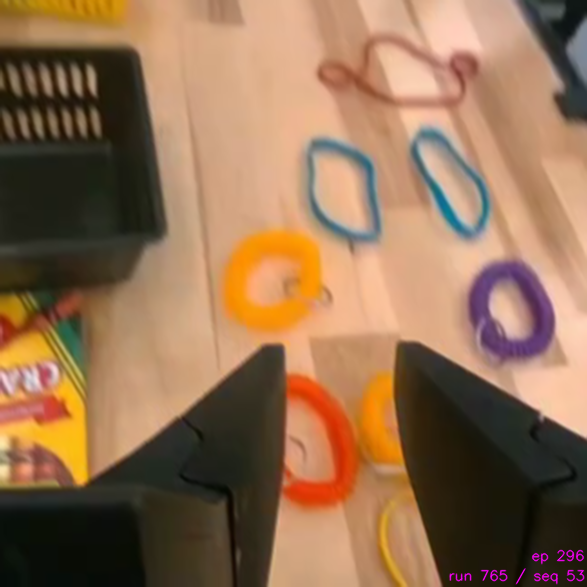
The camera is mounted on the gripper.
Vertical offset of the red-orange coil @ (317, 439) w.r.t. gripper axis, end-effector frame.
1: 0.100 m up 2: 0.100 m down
2

